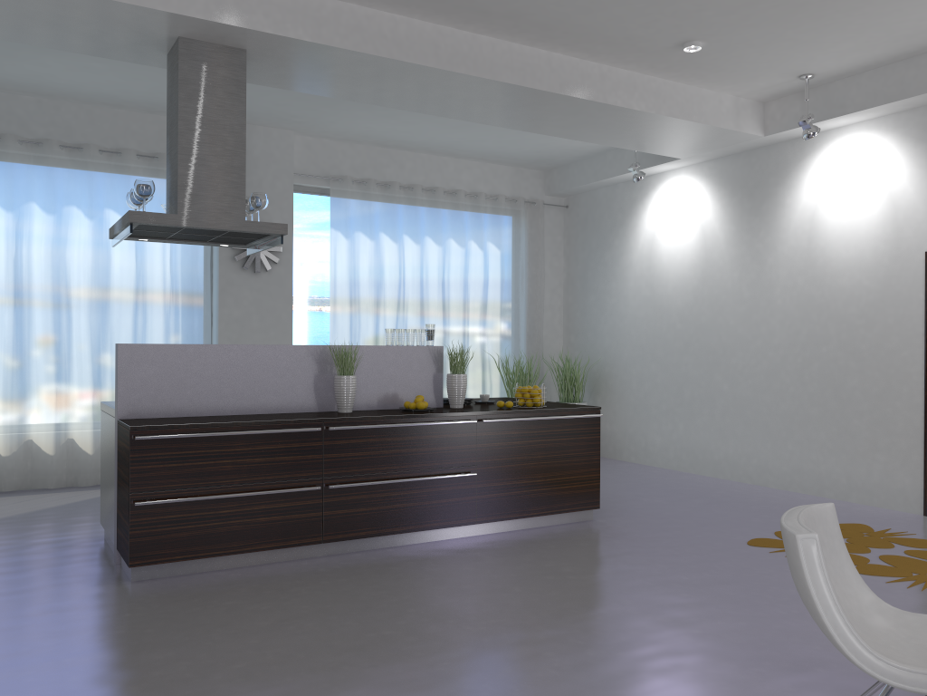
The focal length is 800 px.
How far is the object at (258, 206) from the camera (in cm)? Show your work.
Opposite edges: (258, 192), (258, 221)
Physical size ≈ 19.7 cm
Size in the image = 221 − 192 = 29 px
Depth = focal length × physical size ÷ size in the image = 800 × 19.7 ÷ 29 = 543.4 cm
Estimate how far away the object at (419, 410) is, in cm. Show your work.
Opposite edges: (402, 410), (434, 408)
Physical size ≈ 21.7 cm
Size in the image = √((434 − 402)² + (410 − 408)²) = 32 px
Depth = focal length × physical size ÷ size in the image = 800 × 21.7 ÷ 32 = 542.5 cm
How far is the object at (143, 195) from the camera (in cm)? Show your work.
Opposite edges: (143, 179), (143, 210)
Physical size ≈ 19.3 cm
Size in the image = 210 − 179 = 31 px
Depth = focal length × physical size ÷ size in the image = 800 × 19.3 ÷ 31 = 498.1 cm
